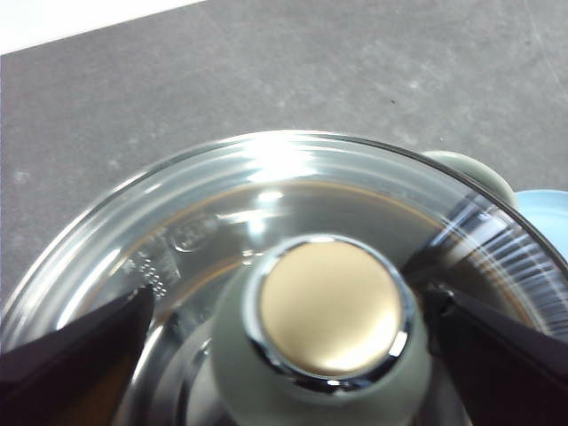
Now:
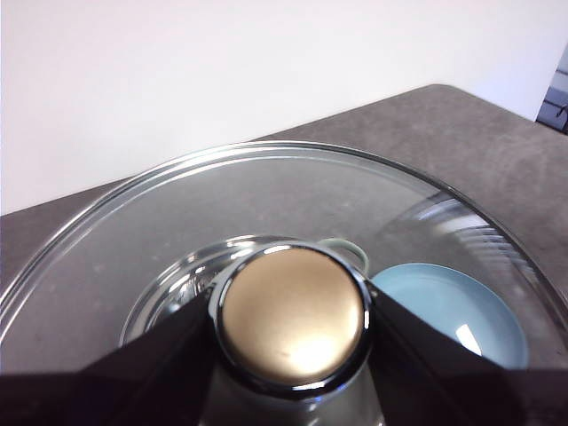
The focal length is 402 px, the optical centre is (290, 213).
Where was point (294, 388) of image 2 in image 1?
moved
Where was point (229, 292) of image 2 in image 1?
moved
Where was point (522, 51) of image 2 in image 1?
out of view
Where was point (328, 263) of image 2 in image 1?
moved
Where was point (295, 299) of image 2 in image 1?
moved
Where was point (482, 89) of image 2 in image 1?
out of view
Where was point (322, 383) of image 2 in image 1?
moved
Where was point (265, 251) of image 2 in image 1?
moved
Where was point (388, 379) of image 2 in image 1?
on the gripper
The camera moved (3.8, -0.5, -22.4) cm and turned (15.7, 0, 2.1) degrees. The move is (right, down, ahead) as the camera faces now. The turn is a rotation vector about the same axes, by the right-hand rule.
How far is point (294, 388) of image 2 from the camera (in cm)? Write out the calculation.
Match in image 1: it moved, so can't triangulate
Depth ≈ 8.8 cm
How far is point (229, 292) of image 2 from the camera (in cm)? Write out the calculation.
Match in image 1: it moved, so can't triangulate
Depth ≈ 10.2 cm
